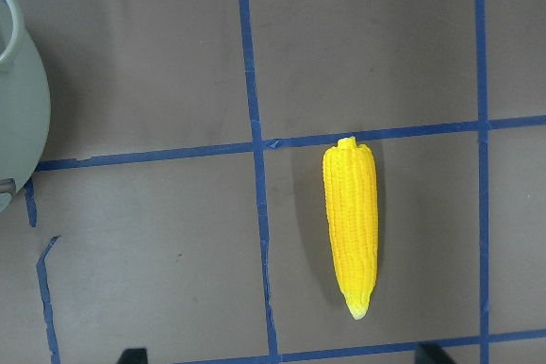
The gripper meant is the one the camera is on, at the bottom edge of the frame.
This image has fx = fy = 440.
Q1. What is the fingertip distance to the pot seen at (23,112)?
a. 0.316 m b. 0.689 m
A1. a

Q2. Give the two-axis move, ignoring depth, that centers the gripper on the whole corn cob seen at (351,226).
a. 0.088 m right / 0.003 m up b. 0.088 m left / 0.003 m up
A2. a

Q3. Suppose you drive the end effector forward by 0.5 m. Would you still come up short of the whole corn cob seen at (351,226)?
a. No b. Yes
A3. a

